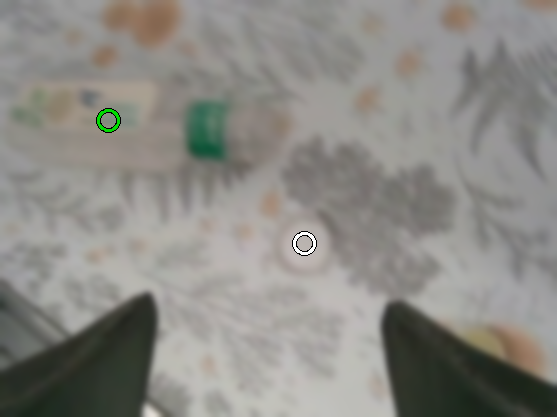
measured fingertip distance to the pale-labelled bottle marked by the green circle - 10 in
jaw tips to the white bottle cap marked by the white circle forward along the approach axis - 6 in
